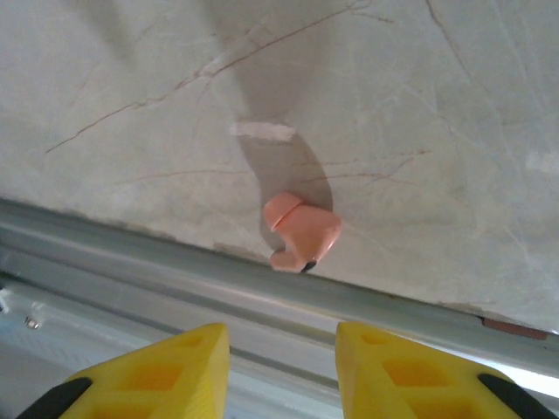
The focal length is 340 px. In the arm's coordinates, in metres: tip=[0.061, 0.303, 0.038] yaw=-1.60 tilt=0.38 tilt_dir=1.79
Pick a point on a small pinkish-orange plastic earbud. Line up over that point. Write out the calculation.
Small pinkish-orange plastic earbud: at (309, 229)
Spot straight below the gripper: (311, 272)
Gap right in the picture ≈ 0.001 m
Gap up in the picture ≈ 0.025 m
Picture right, in the arm's axes = (cos(yaw), sin(yaw)) = (cos(-1.60), sin(-1.60)) = (-0.029, -1.000)
Picture up, in the arm's axes = (-sin(yaw), cos(yaw)) = (1.000, -0.029)
Move = gap right × picture right + gap up × picture up = 0.001 × (-0.029, -1.000) + 0.025 × (1.000, -0.029) = (0.025, -0.002) m
New position = tip + move = (0.061, 0.303) + (0.025, -0.002) = (0.086, 0.301) m
Distance to move = √(0.025² + (-0.002)²) = 0.025 m
Lined up before the move (within 0.02 m)? 0.025 ≥ 0.02, so no
